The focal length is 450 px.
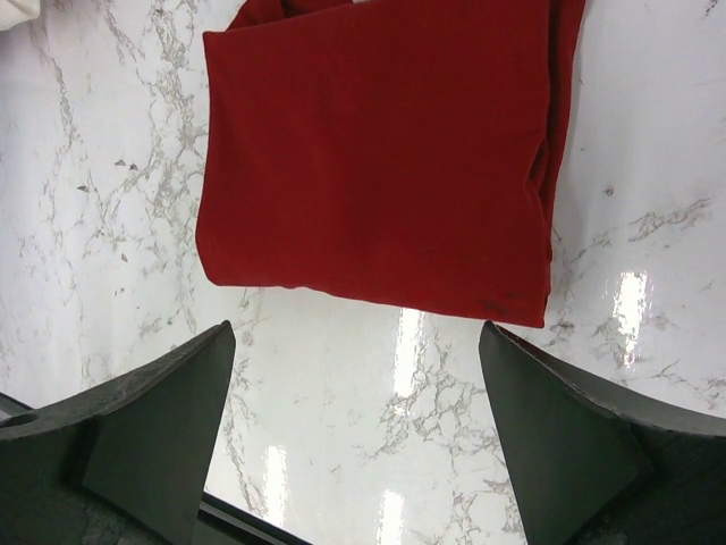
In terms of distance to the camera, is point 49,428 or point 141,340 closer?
point 49,428

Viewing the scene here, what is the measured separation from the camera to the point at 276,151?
0.936 ft

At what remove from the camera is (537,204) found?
0.747 ft

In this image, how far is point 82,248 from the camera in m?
0.465

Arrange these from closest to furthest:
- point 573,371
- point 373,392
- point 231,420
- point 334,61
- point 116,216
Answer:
point 573,371 < point 334,61 < point 373,392 < point 231,420 < point 116,216

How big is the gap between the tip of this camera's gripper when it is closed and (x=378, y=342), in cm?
17.5

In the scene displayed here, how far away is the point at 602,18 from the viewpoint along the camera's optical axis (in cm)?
23.5

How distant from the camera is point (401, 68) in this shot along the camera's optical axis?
0.832 ft

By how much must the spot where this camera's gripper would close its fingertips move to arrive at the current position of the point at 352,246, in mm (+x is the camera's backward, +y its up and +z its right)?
(-107, 36, -3)

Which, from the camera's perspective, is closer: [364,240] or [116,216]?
[364,240]

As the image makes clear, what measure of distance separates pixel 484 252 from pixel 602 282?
76 millimetres

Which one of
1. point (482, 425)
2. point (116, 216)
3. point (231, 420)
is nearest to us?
point (482, 425)

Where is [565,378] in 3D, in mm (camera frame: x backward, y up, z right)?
(-95, -23, 44)

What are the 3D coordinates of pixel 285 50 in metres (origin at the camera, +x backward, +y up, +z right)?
(-0.281, 0.142, -0.048)

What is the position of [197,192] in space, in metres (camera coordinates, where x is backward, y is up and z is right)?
(-0.381, 0.070, -0.141)

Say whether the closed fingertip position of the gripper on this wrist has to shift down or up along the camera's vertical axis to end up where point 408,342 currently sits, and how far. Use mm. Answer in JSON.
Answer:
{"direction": "down", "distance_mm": 27}

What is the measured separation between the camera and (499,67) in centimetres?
23.5

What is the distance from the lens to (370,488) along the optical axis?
34.2 centimetres

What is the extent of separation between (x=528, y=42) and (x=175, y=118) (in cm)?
29.2

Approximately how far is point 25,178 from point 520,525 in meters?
0.593

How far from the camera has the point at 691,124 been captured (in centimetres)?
22.4

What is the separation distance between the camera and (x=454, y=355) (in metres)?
0.297

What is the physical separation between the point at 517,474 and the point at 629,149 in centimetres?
19.9

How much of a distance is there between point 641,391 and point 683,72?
6.73 inches

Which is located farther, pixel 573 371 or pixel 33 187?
pixel 33 187

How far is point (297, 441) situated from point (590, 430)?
324mm

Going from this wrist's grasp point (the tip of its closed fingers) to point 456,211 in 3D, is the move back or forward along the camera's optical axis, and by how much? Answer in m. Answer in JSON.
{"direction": "forward", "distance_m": 0.089}
